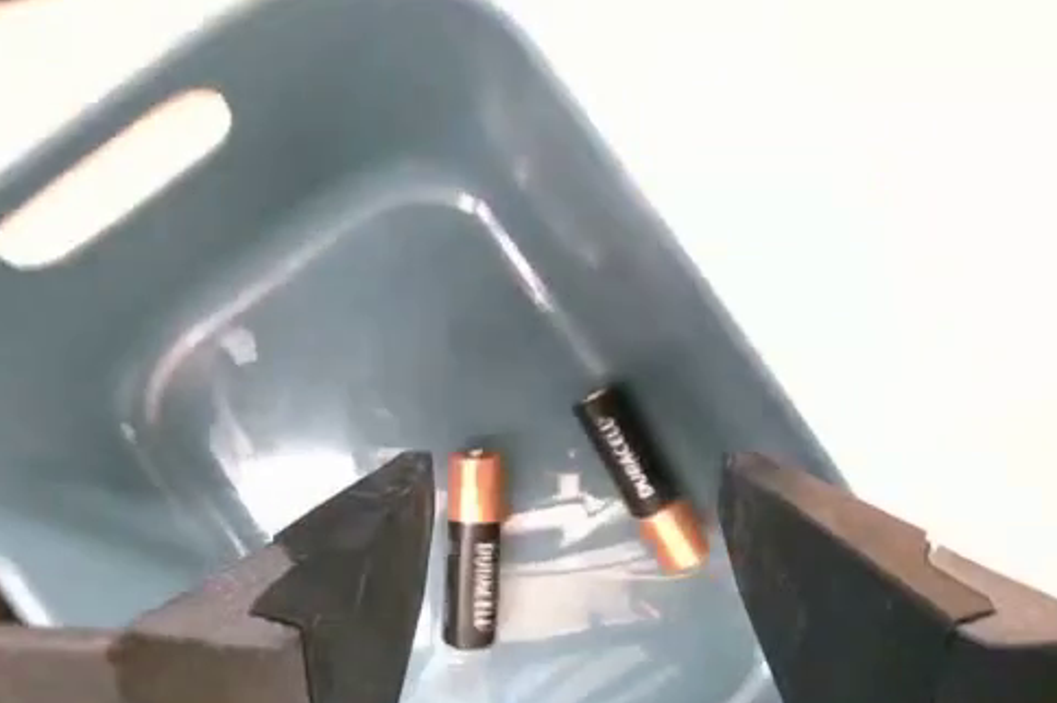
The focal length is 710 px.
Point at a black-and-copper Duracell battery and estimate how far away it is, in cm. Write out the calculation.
Pixel: (616, 433)
Endpoints: (594, 394), (694, 566)
Size in pixels = √((694 − 594)² + (566 − 394)²) = 199 px
Actual size ≈ 5.2 cm
Distance from the camera = focal length × actual size / size in pixels = 710 × 5.2 / 199 = 18.6 cm
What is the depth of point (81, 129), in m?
0.117
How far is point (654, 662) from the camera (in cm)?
19.2
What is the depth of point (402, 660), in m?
0.088
